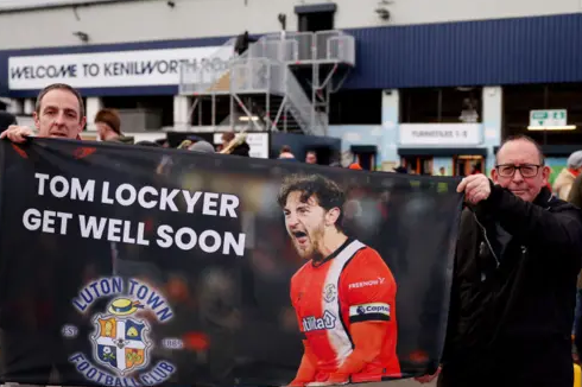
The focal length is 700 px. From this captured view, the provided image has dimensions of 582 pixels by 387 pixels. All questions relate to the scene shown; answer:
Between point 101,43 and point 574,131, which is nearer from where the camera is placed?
point 574,131

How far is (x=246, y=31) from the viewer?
27834 mm

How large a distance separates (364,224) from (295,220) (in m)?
0.30

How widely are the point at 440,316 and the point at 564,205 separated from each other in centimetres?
68

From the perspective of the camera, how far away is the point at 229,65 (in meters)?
25.4

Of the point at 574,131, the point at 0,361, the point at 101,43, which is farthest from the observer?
the point at 101,43

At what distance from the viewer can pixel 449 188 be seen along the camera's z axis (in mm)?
2959

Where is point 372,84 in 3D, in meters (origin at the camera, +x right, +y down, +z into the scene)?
(3.17, -4.23, 27.44)

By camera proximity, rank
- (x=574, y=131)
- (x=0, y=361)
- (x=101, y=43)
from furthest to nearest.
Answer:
(x=101, y=43) > (x=574, y=131) > (x=0, y=361)

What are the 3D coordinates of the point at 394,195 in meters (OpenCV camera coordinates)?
(0.45, 0.01, 3.02)

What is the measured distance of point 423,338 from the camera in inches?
116

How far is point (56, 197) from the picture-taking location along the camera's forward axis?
3.02m

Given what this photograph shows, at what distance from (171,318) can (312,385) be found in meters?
0.67

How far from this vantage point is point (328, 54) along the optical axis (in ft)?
87.3

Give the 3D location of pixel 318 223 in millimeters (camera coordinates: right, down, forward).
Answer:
(119, 129, 3000)

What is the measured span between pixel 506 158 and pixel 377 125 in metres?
25.2

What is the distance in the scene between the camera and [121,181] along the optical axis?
3048 millimetres

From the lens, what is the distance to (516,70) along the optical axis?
2504cm

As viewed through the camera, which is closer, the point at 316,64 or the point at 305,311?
the point at 305,311

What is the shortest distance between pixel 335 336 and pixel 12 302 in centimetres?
135

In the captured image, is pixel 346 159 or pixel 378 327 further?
pixel 346 159

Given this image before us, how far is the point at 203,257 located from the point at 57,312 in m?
0.65

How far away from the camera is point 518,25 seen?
81.1 ft
